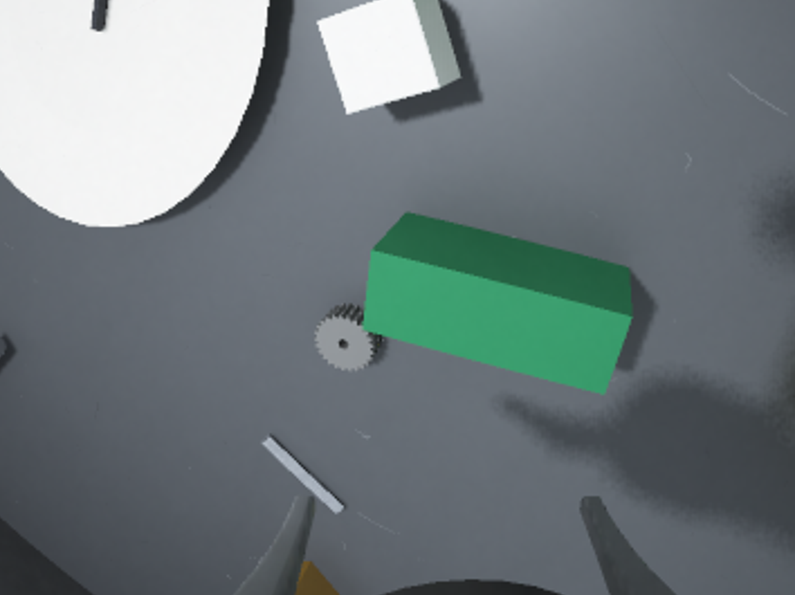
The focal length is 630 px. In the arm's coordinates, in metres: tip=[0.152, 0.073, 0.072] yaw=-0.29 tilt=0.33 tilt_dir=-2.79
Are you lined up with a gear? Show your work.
Gear: pixel (346, 337)
Spot straight below the gripper: (498, 357)
Error right in the image ≈ -0.086 m
Error up in the image ≈ -0.026 m, ignoring height (the point only appears above the landing spot because of the viewpoint)
Image right, in the arm's axes = (cos(yaw), sin(yaw)) = (cos(-0.29), sin(-0.29)) = (0.958, -0.286)
Image up, in the arm's axes = (-sin(yaw), cos(yaw)) = (0.286, 0.958)
Move = error right · image right + error up · image up = -0.086 · (0.958, -0.286) + (-0.026) · (0.286, 0.958) = (-0.090, 0.000) m
New position = tip + move = (0.152, 0.073) + (-0.090, 0.000) = (0.062, 0.073) m
Length of the move = √((-0.090)² + 0.000²) = 0.090 m
Lined up (within 0.02 m)? 0.090 ≥ 0.02, so no
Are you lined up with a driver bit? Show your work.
Driver bit: pixel (302, 474)
Spot straight below the gripper: (498, 357)
Error right in the image ≈ -0.129 m
Error up in the image ≈ -0.146 m
Image right, in the arm's axes = (cos(yaw), sin(yaw)) = (cos(-0.29), sin(-0.29)) = (0.958, -0.286)
Image up, in the arm's axes = (-sin(yaw), cos(yaw)) = (0.286, 0.958)
Move = error right · image right + error up · image up = -0.129 · (0.958, -0.286) + (-0.146) · (0.286, 0.958) = (-0.165, -0.103) m
New position = tip + move = (0.152, 0.073) + (-0.165, -0.103) = (-0.013, -0.030) m
Length of the move = √((-0.165)² + (-0.103)²) = 0.195 m
Lined up (within 0.02 m)? 0.195 ≥ 0.02, so no
